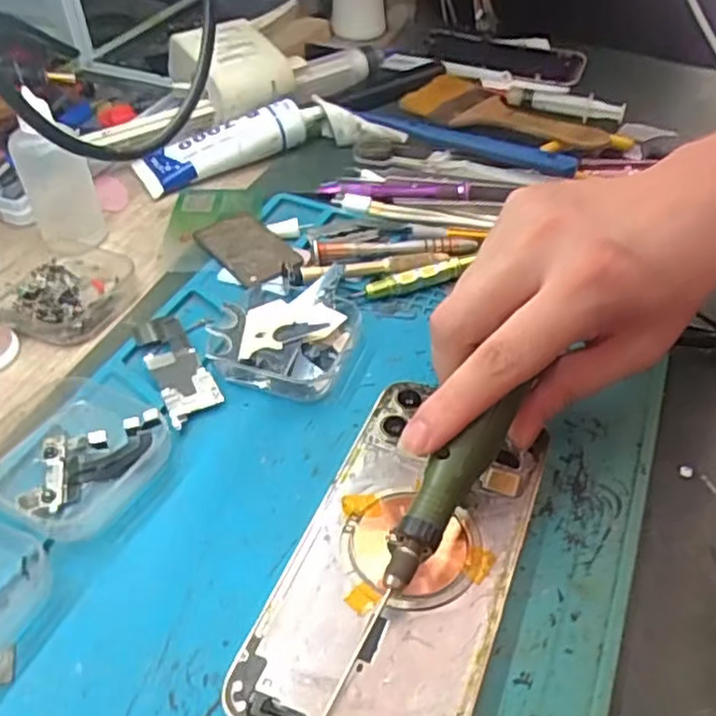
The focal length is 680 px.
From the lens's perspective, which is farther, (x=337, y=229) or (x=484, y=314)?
(x=337, y=229)

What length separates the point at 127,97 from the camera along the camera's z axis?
549 millimetres

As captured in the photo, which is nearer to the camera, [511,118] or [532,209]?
[532,209]

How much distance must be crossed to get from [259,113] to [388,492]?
0.302 meters

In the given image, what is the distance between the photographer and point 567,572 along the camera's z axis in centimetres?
25.0

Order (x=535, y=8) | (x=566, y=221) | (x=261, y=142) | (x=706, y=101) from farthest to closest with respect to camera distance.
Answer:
1. (x=535, y=8)
2. (x=706, y=101)
3. (x=261, y=142)
4. (x=566, y=221)

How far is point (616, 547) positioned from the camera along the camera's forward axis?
0.845 feet

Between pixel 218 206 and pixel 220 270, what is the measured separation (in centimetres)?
6.7

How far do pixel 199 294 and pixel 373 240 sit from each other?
0.102m

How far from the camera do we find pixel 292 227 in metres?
0.404

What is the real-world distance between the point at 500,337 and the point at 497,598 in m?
0.094

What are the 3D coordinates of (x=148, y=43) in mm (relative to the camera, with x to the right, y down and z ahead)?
(-173, -261, 602)

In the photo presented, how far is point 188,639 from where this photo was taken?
9.20 inches

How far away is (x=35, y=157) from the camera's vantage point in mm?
372

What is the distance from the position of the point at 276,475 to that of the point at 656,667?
163mm

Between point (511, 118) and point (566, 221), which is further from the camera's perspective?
point (511, 118)

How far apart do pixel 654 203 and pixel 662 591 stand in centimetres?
14.9

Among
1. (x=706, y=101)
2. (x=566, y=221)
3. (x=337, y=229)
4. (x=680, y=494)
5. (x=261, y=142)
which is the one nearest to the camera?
(x=566, y=221)

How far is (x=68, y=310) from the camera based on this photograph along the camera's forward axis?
34.4 cm

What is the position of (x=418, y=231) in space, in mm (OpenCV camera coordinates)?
(37, -72, 401)

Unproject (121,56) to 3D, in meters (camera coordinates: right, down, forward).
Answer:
(-0.187, -0.239, 0.575)

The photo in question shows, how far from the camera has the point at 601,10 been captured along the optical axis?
629 mm

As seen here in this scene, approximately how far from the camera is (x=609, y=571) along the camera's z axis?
25.0 cm
